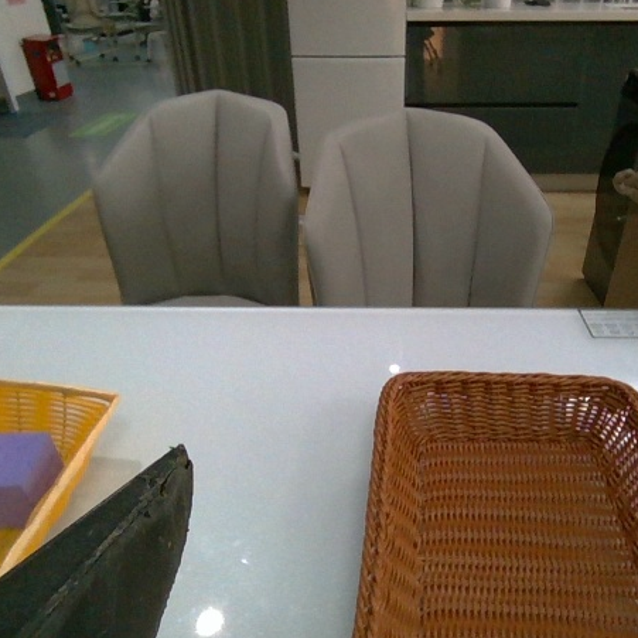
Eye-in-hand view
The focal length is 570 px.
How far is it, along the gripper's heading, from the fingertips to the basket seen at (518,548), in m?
Around 0.246 m to go.
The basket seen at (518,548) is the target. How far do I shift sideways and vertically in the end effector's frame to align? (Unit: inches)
To line the gripper up with the basket seen at (518,548) in its own frame, it should move 4.2 in right and 12.4 in down.
